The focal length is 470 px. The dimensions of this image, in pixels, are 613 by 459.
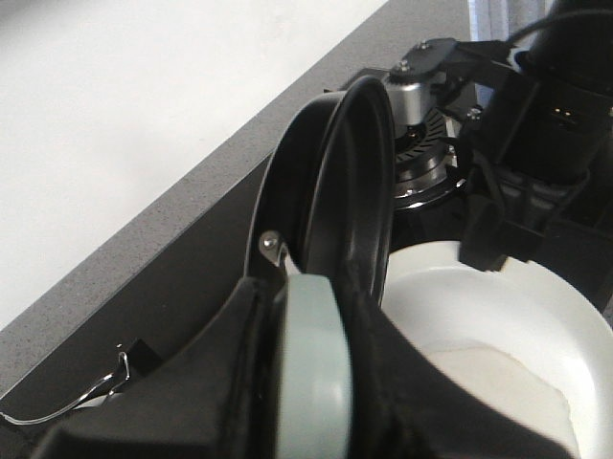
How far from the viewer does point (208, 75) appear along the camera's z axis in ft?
2.022

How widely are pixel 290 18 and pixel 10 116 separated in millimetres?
389

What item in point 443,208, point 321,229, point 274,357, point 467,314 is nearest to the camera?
point 274,357

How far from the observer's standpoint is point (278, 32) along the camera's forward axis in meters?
0.676

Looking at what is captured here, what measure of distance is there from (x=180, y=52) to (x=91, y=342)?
1.135 feet

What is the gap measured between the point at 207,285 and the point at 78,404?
150mm

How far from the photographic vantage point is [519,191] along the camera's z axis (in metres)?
0.271

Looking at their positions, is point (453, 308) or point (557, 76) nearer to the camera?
point (557, 76)

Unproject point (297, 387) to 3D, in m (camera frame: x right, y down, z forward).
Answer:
(-0.002, 0.029, 0.078)

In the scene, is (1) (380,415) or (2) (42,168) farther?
(2) (42,168)

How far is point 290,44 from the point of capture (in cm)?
69.9

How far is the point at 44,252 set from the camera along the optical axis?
0.541m

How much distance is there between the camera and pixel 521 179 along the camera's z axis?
0.274 m

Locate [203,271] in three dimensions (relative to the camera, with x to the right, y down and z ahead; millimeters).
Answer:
(-110, 65, 500)

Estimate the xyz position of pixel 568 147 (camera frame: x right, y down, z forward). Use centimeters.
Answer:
(14.0, -3.3, 25.5)

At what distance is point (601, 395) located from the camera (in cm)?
29.2

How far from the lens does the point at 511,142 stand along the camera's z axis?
274 millimetres

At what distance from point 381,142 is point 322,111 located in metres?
0.086

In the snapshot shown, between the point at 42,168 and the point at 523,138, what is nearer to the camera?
the point at 523,138

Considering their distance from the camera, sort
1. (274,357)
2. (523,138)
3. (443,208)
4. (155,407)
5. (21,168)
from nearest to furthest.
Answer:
(155,407)
(274,357)
(523,138)
(443,208)
(21,168)

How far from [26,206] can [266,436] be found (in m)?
0.523

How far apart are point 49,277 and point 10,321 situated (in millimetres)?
62

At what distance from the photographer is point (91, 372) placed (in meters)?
0.448
